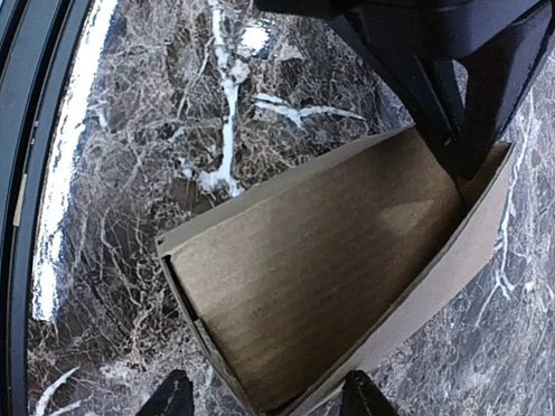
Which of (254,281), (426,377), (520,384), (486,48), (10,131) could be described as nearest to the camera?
(486,48)

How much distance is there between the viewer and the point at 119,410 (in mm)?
192

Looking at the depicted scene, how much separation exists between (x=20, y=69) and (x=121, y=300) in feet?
0.471

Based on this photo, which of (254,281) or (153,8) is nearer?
(254,281)

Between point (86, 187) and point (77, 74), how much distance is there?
0.211 feet

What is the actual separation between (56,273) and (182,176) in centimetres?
8.9

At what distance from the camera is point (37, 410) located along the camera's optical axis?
17.6 cm

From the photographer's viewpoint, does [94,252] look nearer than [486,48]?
No

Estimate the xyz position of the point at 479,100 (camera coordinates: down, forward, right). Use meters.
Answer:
(-0.027, 0.084, 0.051)

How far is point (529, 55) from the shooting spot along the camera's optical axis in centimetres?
6.5

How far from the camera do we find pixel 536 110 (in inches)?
11.60

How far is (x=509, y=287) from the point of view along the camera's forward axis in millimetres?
281

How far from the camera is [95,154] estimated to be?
18.9cm

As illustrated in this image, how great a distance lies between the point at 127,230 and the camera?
19.5 cm

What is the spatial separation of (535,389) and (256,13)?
1.386 feet

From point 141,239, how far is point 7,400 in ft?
0.446

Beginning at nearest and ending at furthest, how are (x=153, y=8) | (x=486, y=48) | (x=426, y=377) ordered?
(x=486, y=48), (x=153, y=8), (x=426, y=377)

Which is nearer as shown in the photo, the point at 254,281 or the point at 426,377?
the point at 254,281

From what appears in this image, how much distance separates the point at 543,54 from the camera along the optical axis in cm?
8.0

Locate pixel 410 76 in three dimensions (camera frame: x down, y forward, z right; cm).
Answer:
(-4.1, 11.1, 4.2)

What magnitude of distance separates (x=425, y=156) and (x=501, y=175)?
0.029 metres

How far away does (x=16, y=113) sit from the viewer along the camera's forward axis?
174 millimetres

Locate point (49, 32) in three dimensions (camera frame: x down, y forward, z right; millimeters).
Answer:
(-101, 179, -132)
